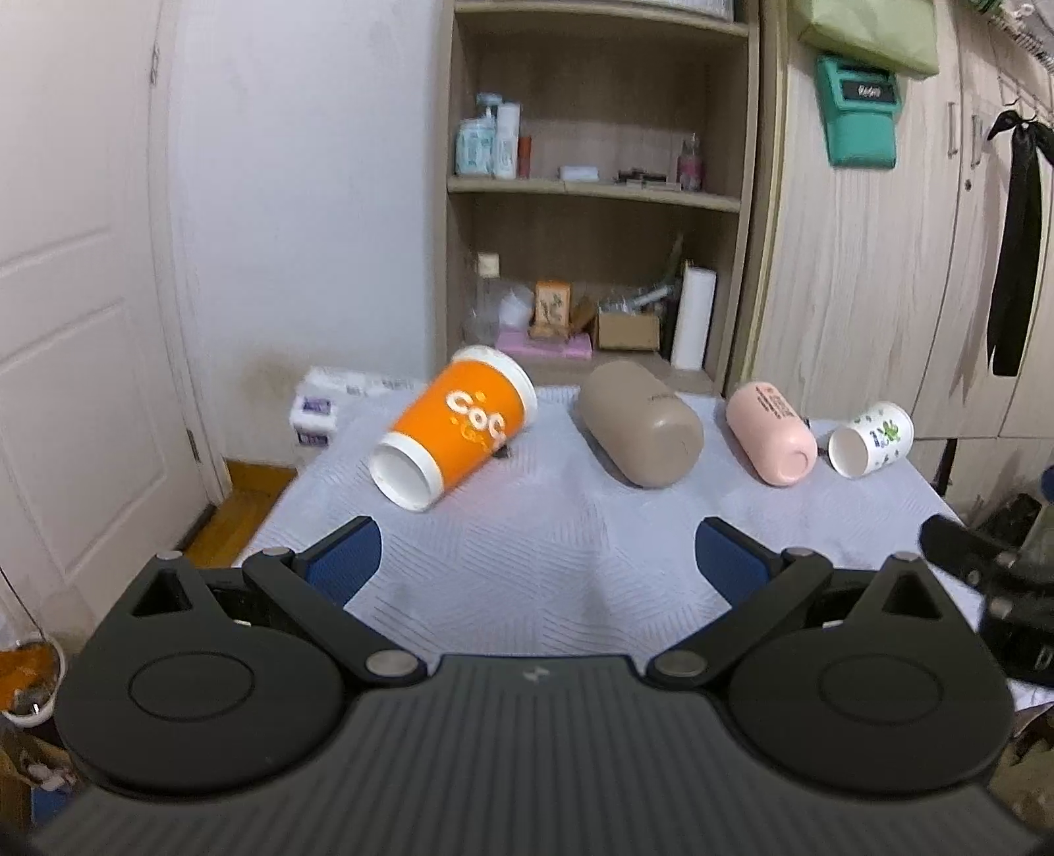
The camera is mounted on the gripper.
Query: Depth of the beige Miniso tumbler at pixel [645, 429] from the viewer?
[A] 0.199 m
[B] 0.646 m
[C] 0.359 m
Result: [C] 0.359 m
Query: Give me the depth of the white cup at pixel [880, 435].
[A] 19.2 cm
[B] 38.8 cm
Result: [B] 38.8 cm
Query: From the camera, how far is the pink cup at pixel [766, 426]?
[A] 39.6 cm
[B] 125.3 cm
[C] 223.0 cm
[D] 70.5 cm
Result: [A] 39.6 cm
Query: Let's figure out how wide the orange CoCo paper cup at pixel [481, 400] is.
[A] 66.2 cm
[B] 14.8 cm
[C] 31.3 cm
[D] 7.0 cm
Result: [D] 7.0 cm
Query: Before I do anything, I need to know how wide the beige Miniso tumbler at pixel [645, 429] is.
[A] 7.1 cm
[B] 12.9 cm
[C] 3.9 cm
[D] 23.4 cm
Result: [A] 7.1 cm
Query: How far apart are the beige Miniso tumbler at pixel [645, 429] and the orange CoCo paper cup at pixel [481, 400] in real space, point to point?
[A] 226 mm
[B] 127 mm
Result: [B] 127 mm
